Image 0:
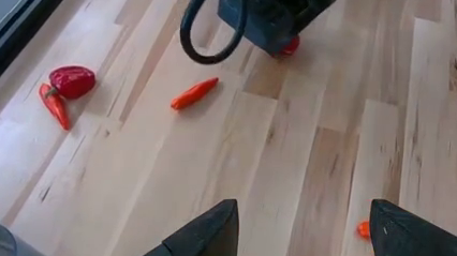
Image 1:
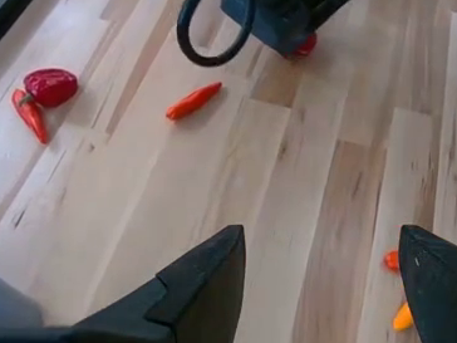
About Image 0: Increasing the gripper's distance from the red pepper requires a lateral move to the right.
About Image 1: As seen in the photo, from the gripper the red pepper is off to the left.
